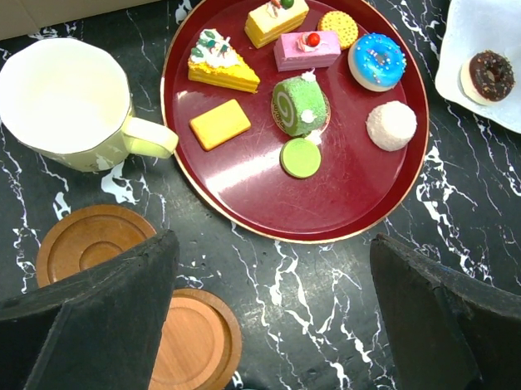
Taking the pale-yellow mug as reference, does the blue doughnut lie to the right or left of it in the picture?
Right
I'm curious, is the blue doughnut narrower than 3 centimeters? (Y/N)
N
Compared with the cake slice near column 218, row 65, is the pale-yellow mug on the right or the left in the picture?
Left
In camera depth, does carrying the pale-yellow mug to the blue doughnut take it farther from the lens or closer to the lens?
Farther
